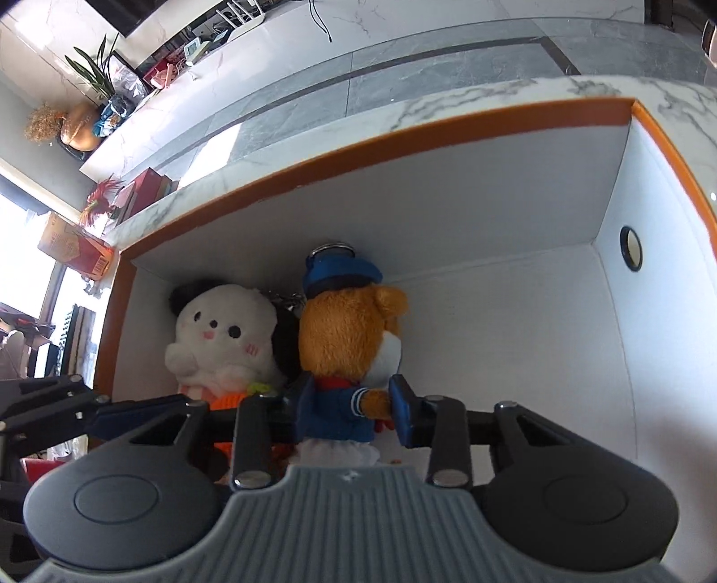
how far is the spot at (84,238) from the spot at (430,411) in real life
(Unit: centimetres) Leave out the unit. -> 55.1
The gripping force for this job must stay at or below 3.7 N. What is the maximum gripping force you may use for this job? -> The maximum gripping force is 3.7 N.
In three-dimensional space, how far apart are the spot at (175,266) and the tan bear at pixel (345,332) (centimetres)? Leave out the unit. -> 12.2
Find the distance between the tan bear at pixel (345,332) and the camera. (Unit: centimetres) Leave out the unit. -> 15.5
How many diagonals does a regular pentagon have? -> Five diagonals
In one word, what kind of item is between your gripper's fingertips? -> Plushie
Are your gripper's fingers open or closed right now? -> My gripper's fingers are open.
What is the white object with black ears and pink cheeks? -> It is a small plush toy.
